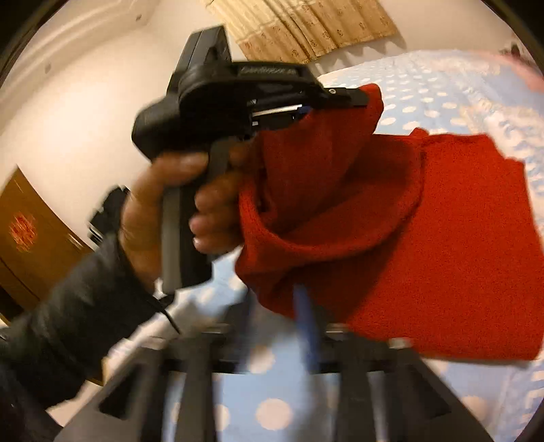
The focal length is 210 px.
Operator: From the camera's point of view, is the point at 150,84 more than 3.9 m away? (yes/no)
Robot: No.
